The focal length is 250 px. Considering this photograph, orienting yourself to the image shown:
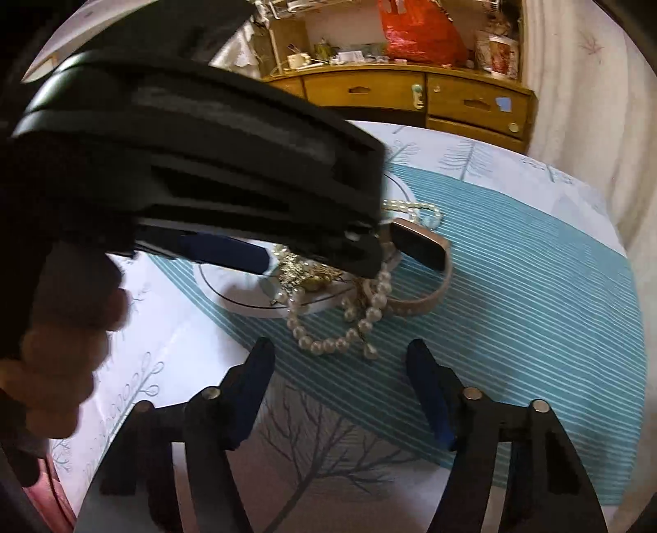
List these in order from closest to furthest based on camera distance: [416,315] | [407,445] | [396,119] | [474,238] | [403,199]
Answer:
[407,445]
[416,315]
[474,238]
[403,199]
[396,119]

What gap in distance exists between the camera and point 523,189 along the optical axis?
0.221m

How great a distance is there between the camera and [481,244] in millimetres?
178

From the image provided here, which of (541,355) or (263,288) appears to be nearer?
(541,355)

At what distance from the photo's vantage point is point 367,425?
113 millimetres

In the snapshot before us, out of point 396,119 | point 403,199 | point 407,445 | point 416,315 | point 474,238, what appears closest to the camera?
point 407,445

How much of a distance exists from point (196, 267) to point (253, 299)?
3.30 inches

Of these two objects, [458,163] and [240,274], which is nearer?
[240,274]

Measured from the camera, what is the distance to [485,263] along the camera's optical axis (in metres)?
0.166

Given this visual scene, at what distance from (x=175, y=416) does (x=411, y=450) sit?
0.106 m

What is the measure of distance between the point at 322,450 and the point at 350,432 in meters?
0.018

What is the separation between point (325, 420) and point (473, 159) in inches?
13.07

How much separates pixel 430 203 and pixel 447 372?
0.572 ft

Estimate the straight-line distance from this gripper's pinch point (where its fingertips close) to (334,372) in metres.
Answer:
0.015

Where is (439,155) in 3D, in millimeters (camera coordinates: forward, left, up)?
(282, -133, 164)

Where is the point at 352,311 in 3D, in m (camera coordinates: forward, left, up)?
(0.154, -0.009, -0.018)

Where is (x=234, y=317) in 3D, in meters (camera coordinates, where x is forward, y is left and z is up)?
(0.171, 0.073, -0.025)

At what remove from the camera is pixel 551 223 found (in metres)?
0.183

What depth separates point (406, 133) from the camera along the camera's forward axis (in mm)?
340

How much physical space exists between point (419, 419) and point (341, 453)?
0.043 m

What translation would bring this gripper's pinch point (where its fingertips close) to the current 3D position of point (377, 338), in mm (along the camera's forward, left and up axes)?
(15, -23, 4)

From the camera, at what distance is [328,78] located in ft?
2.669

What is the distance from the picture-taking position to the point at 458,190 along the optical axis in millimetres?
229

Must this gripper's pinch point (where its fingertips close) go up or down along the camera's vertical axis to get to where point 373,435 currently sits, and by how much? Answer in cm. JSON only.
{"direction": "down", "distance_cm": 4.0}

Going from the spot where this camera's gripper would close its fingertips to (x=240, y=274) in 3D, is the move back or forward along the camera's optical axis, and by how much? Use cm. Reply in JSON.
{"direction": "forward", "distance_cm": 6.8}

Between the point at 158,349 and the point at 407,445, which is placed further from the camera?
the point at 158,349

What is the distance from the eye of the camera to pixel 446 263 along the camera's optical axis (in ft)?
0.481
